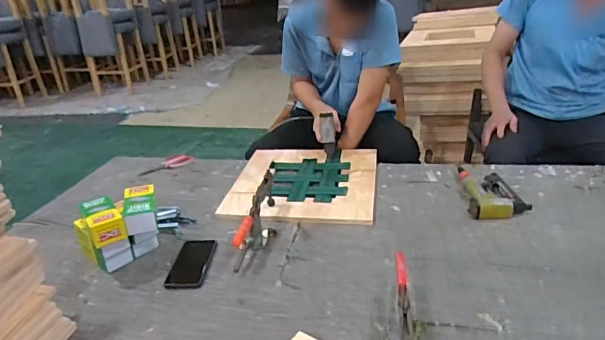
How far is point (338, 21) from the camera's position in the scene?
4.662ft

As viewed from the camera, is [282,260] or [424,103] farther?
[424,103]

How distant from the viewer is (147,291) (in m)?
0.918

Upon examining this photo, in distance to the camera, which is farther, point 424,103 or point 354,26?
point 424,103

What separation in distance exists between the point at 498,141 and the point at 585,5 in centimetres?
50.0

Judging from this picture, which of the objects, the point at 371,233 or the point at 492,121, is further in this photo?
the point at 492,121

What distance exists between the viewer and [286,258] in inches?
38.87

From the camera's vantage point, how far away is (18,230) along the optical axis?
115.2 centimetres

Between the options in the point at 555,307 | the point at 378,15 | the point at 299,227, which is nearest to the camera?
the point at 555,307

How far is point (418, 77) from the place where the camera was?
2.092m

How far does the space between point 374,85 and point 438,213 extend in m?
0.511

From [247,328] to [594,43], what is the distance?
1.362 meters

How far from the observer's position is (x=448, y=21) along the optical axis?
2293 mm

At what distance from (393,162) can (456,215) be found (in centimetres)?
35.3

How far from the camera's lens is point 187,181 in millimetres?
1372

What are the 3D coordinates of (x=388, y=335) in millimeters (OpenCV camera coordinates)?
(145, 278, 759)

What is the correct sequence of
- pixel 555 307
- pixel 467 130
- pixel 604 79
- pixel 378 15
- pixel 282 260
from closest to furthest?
pixel 555 307, pixel 282 260, pixel 378 15, pixel 604 79, pixel 467 130

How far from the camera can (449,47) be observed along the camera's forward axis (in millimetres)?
1965

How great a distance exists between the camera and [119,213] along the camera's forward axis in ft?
3.048

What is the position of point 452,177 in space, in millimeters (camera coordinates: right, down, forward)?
(415, 22, 1249)

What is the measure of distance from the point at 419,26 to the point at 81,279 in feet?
6.670

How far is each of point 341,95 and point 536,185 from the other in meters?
0.687

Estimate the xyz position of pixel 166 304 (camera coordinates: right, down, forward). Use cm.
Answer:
(-26.4, 26.1, 87.8)
